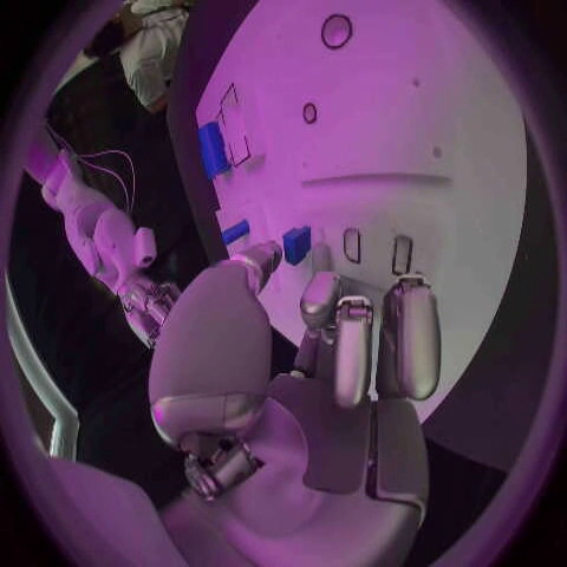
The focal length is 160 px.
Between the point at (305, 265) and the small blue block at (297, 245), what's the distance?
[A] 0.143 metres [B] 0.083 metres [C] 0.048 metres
C
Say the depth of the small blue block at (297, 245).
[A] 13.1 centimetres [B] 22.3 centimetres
A
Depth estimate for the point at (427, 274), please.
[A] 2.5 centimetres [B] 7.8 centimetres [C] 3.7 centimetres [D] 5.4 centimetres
B
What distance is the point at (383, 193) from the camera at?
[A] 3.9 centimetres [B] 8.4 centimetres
B
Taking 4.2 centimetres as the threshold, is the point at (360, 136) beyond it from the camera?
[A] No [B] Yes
B
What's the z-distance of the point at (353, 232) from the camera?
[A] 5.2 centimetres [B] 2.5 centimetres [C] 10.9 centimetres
C
